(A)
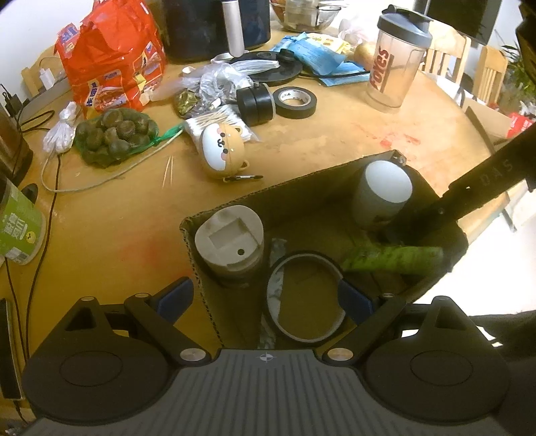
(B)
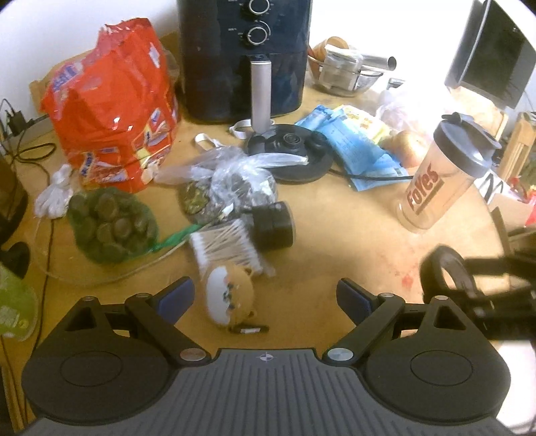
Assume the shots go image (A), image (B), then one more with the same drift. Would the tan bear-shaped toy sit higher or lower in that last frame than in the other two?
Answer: lower
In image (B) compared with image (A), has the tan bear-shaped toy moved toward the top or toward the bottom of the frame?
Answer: toward the bottom
